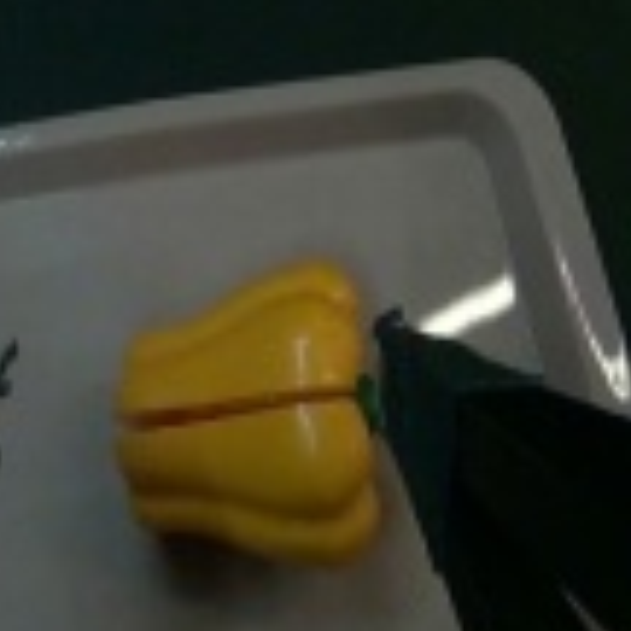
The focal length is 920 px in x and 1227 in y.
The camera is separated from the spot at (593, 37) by 277 millimeters.
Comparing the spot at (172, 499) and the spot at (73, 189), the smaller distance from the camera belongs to the spot at (172, 499).
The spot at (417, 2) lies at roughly 272 millimeters from the camera.
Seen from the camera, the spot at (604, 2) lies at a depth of 280 millimeters.
